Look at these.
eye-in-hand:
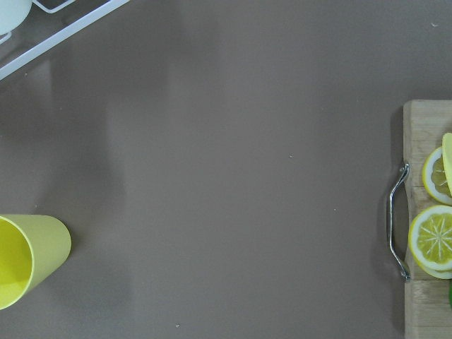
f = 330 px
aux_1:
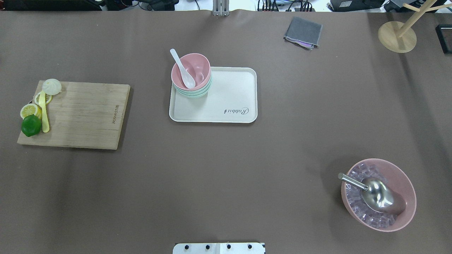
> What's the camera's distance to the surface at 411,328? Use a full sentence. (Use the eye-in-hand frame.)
In camera coordinates, the surface at 411,328 has a depth of 0.315 m.
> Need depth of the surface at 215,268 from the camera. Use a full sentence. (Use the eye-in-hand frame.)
The estimated depth of the surface at 215,268 from the camera is 0.332 m.
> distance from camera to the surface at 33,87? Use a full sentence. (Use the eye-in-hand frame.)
The surface at 33,87 is at a depth of 0.341 m.
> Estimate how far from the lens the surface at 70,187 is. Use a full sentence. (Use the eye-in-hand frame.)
From where the picture was taken, the surface at 70,187 is about 0.337 m away.
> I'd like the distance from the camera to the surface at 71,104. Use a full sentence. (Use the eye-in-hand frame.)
Measured from the camera, the surface at 71,104 is 0.340 m away.
